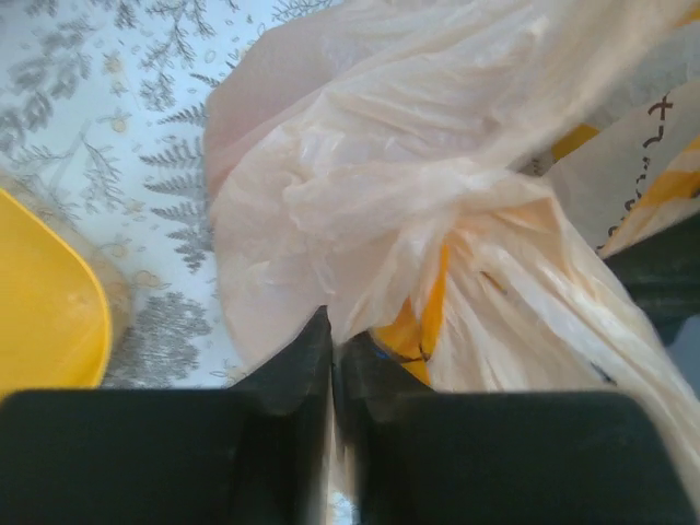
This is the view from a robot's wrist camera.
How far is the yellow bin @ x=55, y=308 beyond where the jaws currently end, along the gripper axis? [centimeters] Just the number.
8

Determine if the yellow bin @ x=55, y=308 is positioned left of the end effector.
yes

